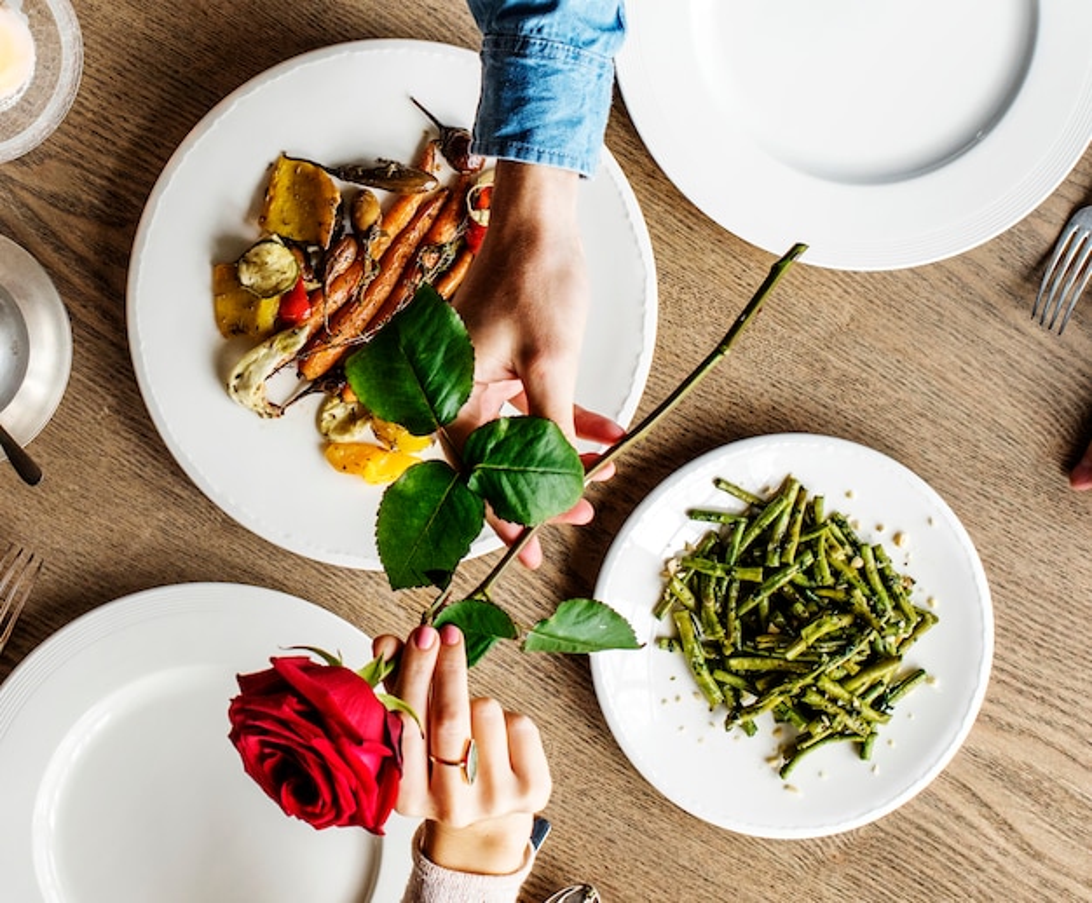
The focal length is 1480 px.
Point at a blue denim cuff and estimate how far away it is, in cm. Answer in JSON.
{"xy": [543, 101], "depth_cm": 71.6}
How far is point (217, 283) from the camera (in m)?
0.776
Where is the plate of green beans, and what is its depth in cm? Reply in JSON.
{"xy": [794, 637], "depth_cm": 81.9}
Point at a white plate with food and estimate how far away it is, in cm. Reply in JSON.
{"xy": [227, 224], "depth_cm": 77.4}
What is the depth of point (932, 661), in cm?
82.6
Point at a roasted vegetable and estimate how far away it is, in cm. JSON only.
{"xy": [370, 297], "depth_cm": 80.5}
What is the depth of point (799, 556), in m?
0.819
